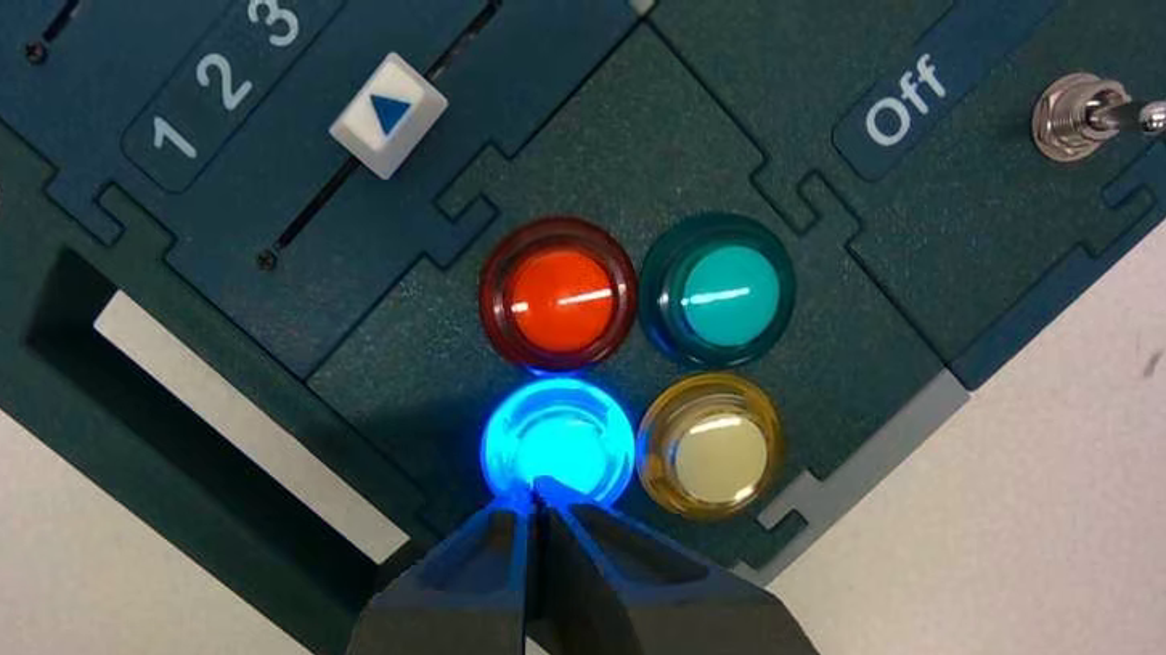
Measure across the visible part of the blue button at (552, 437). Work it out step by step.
Physical size ≈ 3.2 cm
Endpoints: (482, 431), (634, 445)
Size in the image = √((634 - 482)² + (445 - 431)²) = 153 px
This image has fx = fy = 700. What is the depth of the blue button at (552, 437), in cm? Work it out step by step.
Depth = focal length × physical size / size in the image = 700 × 3.2 / 153 = 14.6 cm
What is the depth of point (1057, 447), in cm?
25.3
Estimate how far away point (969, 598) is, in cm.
26.6
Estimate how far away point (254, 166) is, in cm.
13.8
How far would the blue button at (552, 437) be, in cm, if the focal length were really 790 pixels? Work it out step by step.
Depth = focal length × physical size / size in the image = 790 × 3.2 / 153 = 16.5 cm
